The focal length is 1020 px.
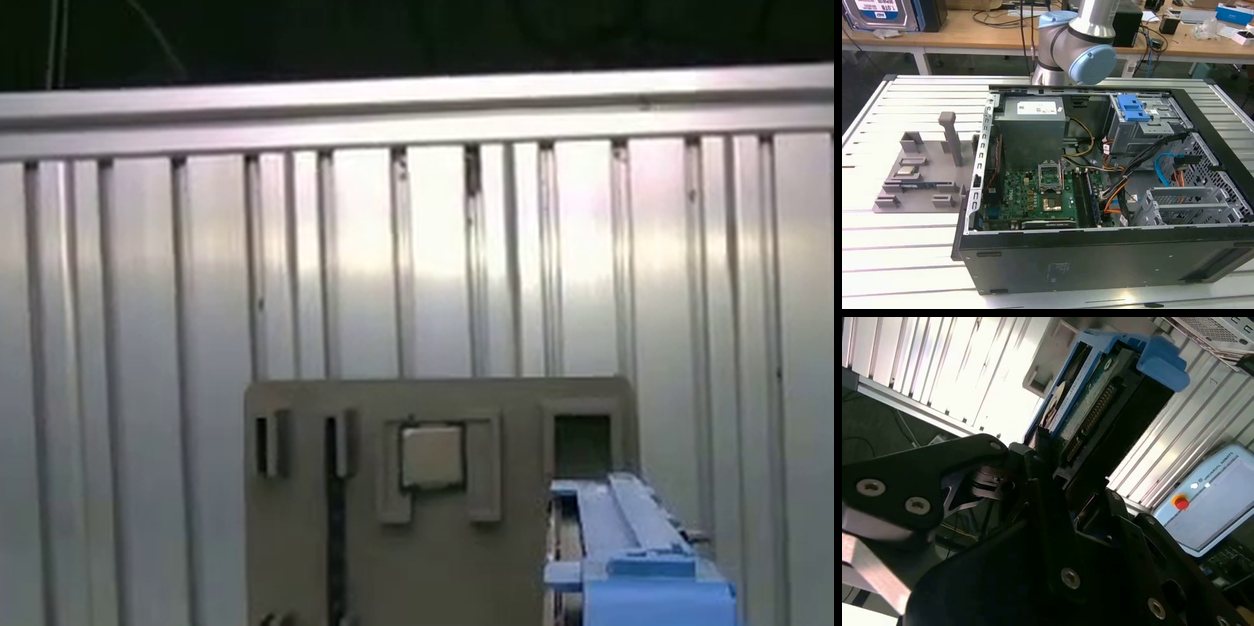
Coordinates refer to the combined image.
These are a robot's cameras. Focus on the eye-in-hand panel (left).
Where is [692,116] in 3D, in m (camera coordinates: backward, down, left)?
(-0.547, -0.107, -0.149)

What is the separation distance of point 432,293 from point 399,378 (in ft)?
0.162

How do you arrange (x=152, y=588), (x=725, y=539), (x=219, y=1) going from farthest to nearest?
(x=219, y=1)
(x=152, y=588)
(x=725, y=539)

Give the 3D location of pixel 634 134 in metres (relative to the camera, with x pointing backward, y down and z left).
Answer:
(-0.551, -0.097, -0.119)

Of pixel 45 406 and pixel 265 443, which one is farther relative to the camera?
pixel 45 406

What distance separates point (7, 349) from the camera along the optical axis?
0.589 m

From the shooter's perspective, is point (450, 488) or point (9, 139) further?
point (9, 139)

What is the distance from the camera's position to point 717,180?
545mm

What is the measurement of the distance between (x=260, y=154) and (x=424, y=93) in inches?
3.75

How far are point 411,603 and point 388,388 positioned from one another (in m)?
0.116

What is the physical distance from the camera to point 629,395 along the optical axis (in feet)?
1.769

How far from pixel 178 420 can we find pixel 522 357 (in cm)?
19.0

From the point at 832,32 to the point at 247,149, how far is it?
3.458 ft

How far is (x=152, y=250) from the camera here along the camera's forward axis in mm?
582

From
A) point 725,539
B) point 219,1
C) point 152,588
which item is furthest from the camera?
point 219,1

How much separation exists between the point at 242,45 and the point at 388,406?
1.014 metres

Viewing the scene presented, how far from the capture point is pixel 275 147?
57.7cm

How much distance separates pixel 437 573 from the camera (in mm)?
542

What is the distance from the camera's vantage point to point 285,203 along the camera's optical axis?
0.575 metres

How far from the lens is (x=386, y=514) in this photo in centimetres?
53.7

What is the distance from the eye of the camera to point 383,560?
54.6 centimetres

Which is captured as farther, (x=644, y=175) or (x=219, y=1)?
(x=219, y=1)

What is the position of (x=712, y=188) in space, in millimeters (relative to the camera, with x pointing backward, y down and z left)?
(-545, -68, -161)
